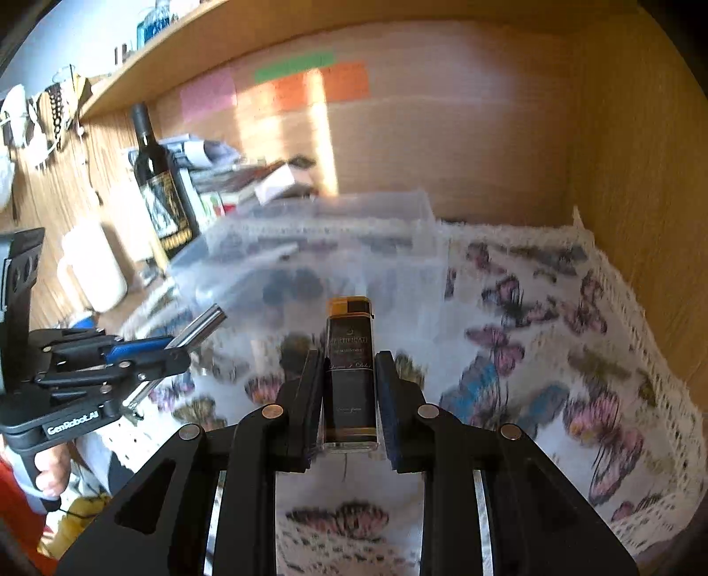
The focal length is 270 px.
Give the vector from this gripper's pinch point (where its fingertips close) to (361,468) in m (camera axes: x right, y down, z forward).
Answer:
(0.007, 0.068, 0.011)

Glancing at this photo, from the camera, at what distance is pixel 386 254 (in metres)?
0.33

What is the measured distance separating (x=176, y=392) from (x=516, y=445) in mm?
246

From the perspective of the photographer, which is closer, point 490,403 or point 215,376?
point 490,403

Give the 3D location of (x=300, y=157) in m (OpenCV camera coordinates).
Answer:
(-0.081, -0.233, 0.422)

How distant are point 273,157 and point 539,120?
0.45 meters

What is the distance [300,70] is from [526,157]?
377 millimetres

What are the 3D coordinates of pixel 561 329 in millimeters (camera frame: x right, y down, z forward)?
(196, 32, 193)

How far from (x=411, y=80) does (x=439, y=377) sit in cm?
38.8

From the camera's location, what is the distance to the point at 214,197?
377 mm

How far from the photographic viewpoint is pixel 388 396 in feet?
0.28

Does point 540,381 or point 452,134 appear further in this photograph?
point 452,134

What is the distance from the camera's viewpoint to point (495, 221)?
1.285 feet

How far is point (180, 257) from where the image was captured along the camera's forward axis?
0.799ft

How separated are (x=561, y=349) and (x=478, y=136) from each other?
317mm

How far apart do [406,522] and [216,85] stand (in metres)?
0.63

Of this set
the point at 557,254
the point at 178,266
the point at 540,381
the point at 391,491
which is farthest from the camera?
the point at 557,254

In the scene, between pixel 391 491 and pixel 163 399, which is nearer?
pixel 391 491

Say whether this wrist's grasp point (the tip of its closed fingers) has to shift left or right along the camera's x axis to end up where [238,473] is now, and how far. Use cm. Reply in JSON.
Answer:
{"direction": "left", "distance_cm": 2.7}

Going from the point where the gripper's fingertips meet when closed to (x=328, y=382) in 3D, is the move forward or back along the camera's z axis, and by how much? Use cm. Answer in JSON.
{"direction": "back", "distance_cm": 2.1}

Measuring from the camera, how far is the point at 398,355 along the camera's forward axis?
0.21m

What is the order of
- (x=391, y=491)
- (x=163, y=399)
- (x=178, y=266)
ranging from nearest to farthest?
(x=391, y=491) → (x=163, y=399) → (x=178, y=266)

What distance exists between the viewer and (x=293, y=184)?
1.254 feet

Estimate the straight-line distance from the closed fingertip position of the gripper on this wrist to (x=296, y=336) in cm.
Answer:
11.5

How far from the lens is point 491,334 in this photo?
209mm

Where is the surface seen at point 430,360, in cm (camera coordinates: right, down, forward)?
(6.4, 5.1, 19.9)

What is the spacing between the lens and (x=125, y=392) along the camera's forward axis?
10.4 cm
